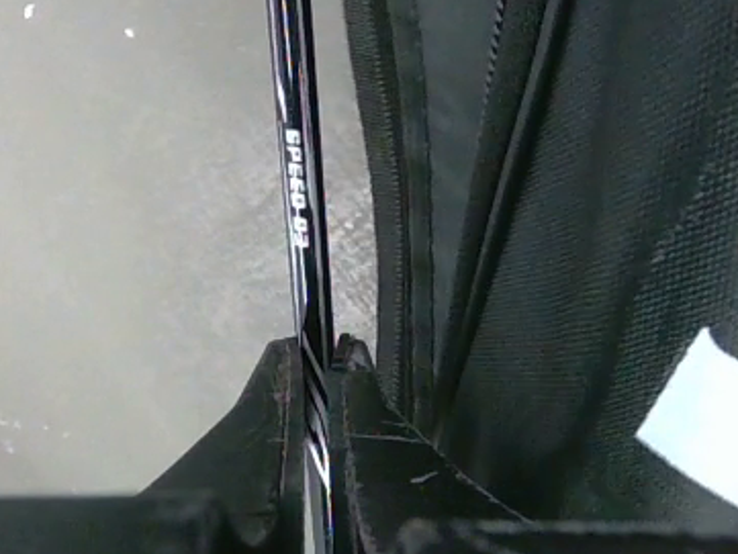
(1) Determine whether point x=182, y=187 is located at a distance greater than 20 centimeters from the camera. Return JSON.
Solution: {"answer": true}
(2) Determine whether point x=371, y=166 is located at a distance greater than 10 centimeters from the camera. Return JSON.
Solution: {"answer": true}
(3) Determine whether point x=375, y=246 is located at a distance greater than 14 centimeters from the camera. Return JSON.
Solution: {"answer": true}
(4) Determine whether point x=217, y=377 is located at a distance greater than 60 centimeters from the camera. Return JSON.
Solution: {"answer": false}
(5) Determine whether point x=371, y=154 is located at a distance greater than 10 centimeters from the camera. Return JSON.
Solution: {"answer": true}
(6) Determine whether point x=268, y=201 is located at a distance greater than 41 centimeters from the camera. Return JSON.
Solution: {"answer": false}
